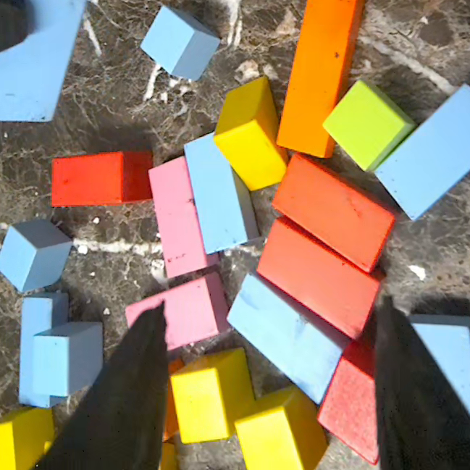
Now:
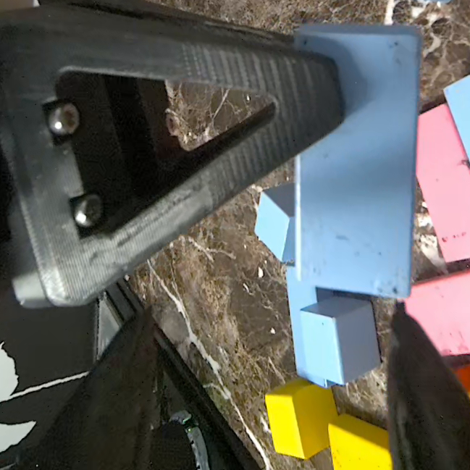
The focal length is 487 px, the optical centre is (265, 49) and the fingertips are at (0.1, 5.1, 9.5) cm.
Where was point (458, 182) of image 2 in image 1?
[184, 215]
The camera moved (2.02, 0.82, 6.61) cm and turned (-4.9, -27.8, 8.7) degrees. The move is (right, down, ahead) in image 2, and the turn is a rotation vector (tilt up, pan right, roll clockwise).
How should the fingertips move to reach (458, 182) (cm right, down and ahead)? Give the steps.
In image 1: (184, 215)
Lens distortion: small, but non-square pixels can throw off triangulation
Depth by eye ≈ 21.3 cm
Right of the camera ≈ 8.4 cm
Down from the camera ≈ 5.4 cm
From the fingertips = (right, down, depth) - fingertips = (8.4, 5.4, 21.3) - (0.1, 5.1, 9.5) = (8.3, 0.3, 11.8) cm
Between the fingers? no
